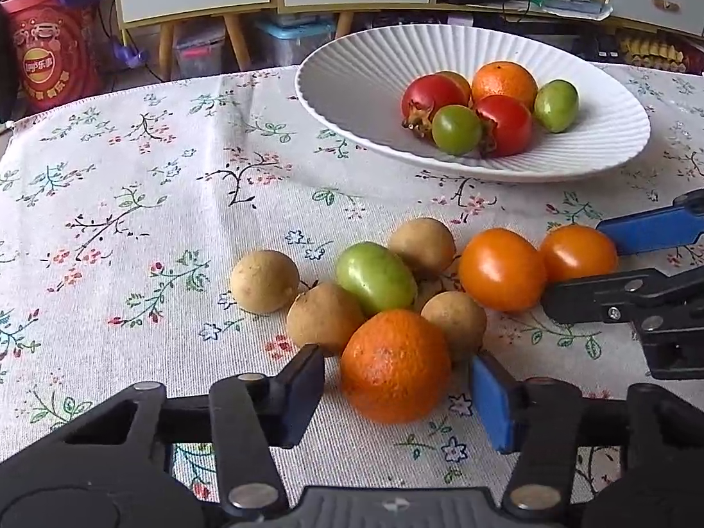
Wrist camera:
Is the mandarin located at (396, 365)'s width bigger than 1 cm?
yes
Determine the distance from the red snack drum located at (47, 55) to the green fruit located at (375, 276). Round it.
Roughly 121 cm in a straight line.
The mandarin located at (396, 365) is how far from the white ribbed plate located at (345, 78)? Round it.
Looks like 20 cm.
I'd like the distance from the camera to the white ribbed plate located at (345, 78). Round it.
28 cm.
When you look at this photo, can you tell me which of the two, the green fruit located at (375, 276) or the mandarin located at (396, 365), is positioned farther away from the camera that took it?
My answer is the green fruit.
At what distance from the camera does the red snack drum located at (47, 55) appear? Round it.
Estimated at 88 cm.
